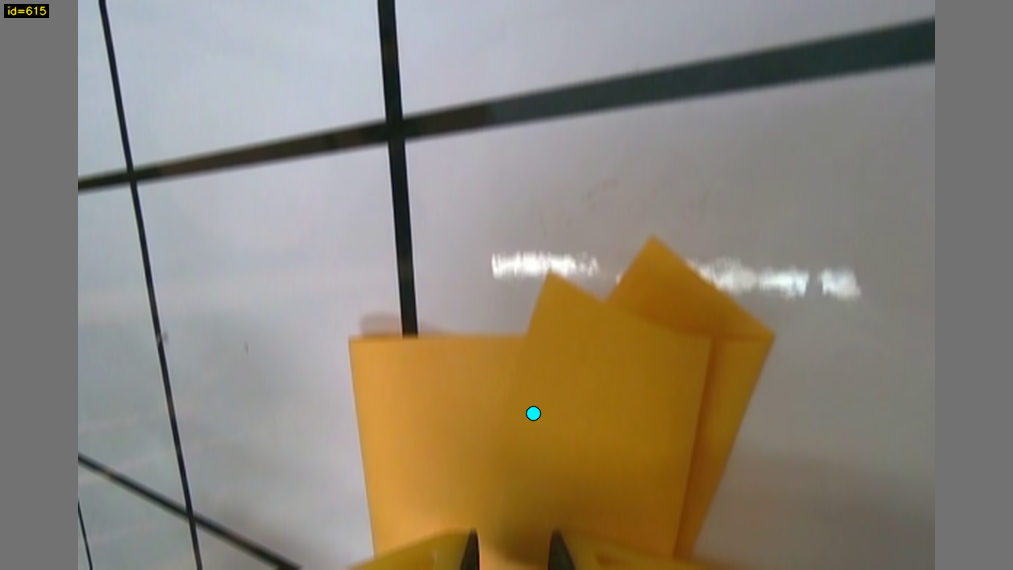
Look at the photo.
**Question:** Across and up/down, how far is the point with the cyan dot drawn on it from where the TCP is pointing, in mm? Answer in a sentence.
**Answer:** Jog 2 millimeters to the right and 24 millimeters up.

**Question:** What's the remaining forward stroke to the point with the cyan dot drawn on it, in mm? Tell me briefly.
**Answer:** 6 millimeters in the pointing direction.

